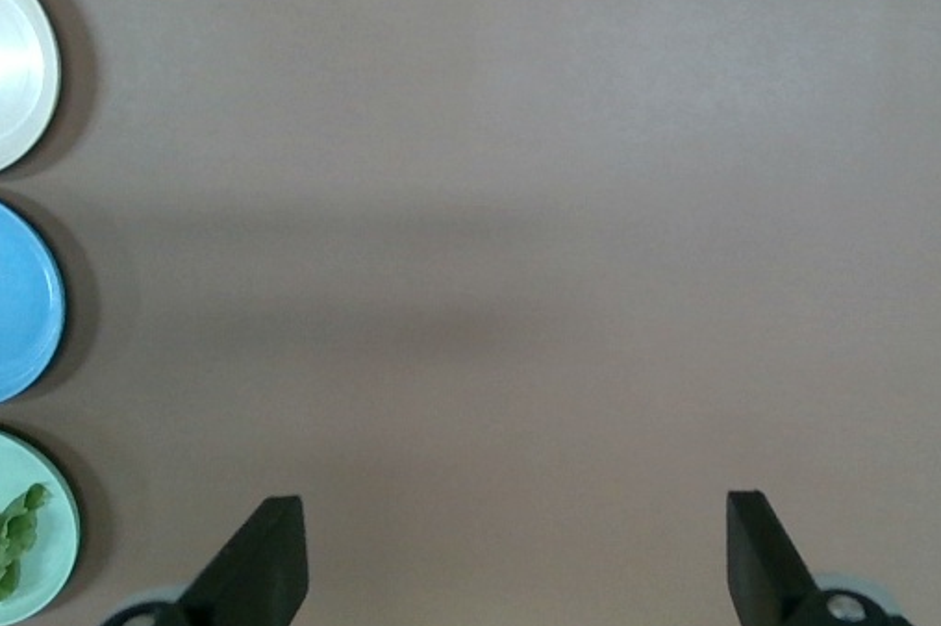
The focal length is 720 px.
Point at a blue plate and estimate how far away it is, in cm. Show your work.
Pixel: (15, 284)
Endpoints: (16, 215), (16, 393)
Apparent size = 393 − 215 = 178 px
Real size ≈ 15.6 cm
Depth = focal length × real size ÷ apparent size = 720 × 15.6 ÷ 178 = 63.1 cm
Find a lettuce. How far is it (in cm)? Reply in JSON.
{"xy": [2, 536], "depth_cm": 63.3}
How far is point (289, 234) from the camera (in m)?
0.618
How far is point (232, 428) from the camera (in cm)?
64.6
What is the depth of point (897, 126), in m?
0.597
